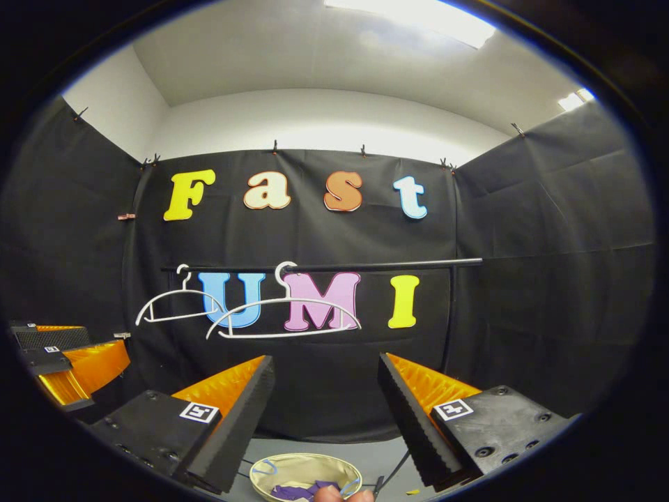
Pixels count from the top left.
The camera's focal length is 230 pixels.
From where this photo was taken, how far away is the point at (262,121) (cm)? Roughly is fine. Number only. 141
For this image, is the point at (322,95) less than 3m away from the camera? Yep
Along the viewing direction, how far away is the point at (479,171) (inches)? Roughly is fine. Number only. 41
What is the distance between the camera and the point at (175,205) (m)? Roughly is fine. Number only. 0.92
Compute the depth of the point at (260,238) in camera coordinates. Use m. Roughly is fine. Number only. 1.01
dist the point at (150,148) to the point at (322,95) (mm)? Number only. 1544
